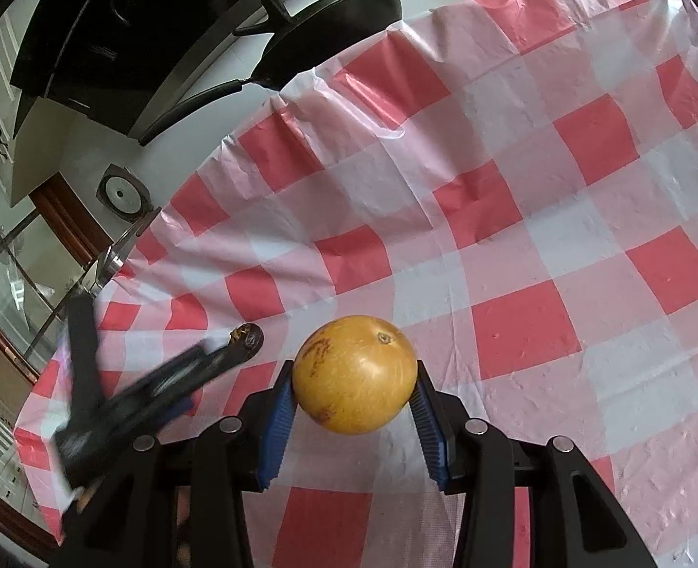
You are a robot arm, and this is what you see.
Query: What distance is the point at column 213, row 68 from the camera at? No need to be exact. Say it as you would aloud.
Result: Sixty-three centimetres
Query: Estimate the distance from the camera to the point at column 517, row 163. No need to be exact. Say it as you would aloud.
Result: Seventeen centimetres
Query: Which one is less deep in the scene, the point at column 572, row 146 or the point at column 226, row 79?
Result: The point at column 572, row 146
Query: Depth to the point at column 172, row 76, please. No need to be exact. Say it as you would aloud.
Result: Fifty-eight centimetres
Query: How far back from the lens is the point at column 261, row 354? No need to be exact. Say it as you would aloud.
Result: Twenty-eight centimetres
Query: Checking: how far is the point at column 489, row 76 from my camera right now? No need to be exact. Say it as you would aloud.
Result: Fourteen centimetres
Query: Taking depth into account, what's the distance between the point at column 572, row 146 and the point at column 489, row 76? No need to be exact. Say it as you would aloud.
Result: Seven centimetres
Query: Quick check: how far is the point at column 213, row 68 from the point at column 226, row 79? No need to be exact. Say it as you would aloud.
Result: Six centimetres
